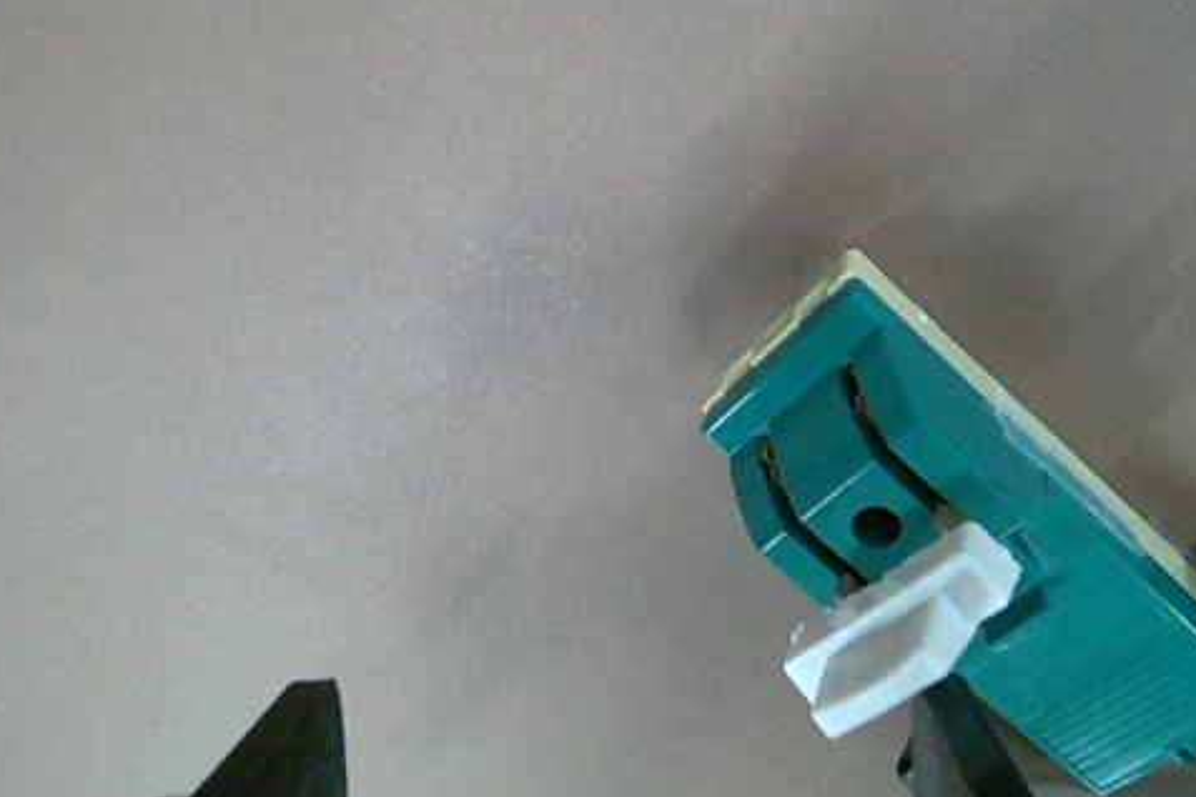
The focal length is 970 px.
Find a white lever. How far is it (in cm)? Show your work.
Position in the image: (868, 655)
Endpoints: (806, 693), (1014, 562)
Size in the image = √((1014 − 806)² + (693 − 562)²) = 246 px
Actual size ≈ 4.2 cm
Depth = focal length × actual size ÷ size in the image = 970 × 4.2 ÷ 246 = 16.6 cm
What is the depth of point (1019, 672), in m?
0.19
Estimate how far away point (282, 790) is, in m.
0.13
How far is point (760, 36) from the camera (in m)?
0.18
